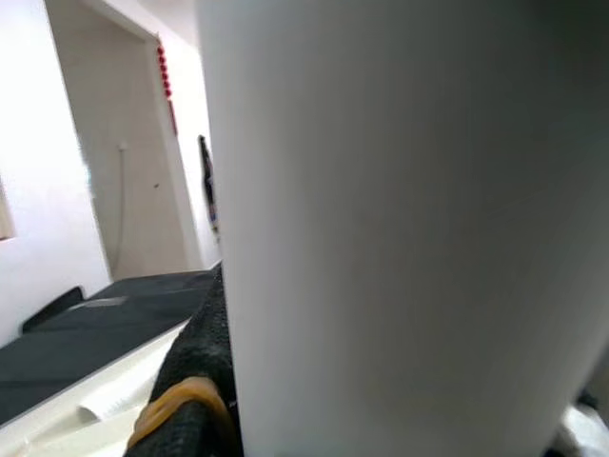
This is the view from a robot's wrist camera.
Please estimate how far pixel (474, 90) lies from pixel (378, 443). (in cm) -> It comes to 5.4 centimetres.
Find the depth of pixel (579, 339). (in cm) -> Roughly 5.8 centimetres from the viewpoint.
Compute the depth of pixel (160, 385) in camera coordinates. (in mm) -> Pixel (160, 385) sits about 69 millimetres away.
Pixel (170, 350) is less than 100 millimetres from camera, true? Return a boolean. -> True
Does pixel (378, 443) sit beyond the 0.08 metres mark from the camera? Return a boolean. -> False
